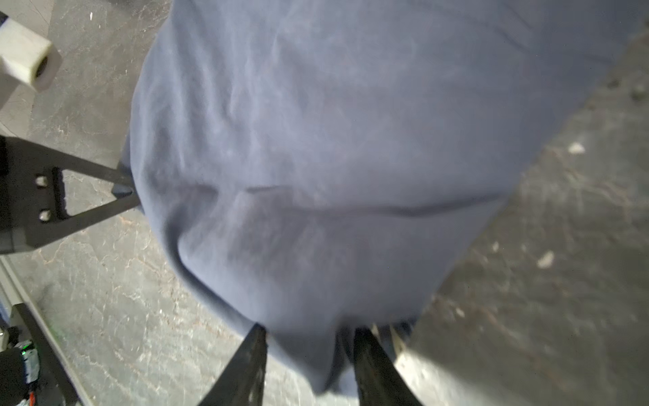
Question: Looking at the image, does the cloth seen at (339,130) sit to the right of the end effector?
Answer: Yes.

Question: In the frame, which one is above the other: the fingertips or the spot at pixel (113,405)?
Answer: The fingertips.

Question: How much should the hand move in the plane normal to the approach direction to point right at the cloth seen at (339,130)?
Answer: Right: 1.5 cm and up: 6.4 cm.

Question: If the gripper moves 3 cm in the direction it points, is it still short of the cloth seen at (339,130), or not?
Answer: Yes.

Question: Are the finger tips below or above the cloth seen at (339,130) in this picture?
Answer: Below.

